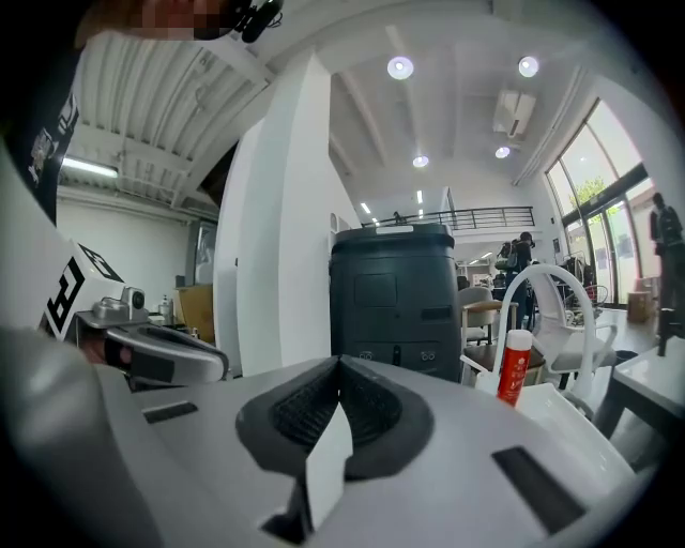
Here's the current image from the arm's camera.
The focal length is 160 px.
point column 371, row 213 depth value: 226.1 inches
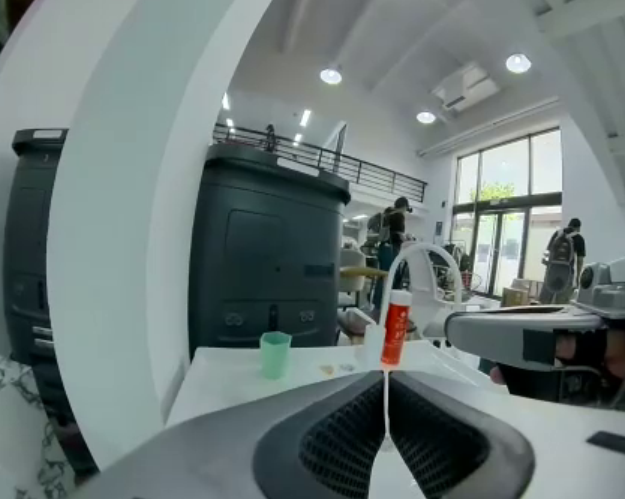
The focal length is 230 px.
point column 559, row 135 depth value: 106.8 inches
